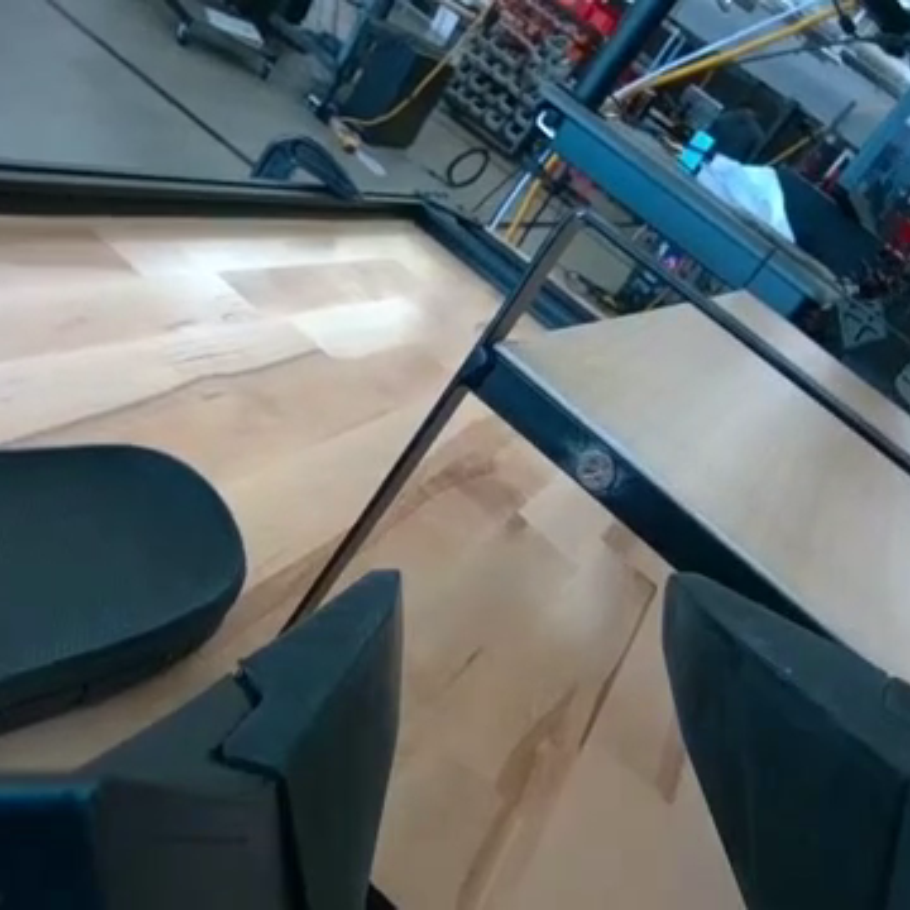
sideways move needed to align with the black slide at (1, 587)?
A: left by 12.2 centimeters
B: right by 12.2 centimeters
A
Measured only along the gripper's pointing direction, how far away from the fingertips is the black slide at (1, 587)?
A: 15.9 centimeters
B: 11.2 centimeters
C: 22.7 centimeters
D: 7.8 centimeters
D
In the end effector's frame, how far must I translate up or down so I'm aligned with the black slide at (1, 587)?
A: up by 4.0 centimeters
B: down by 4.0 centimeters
B
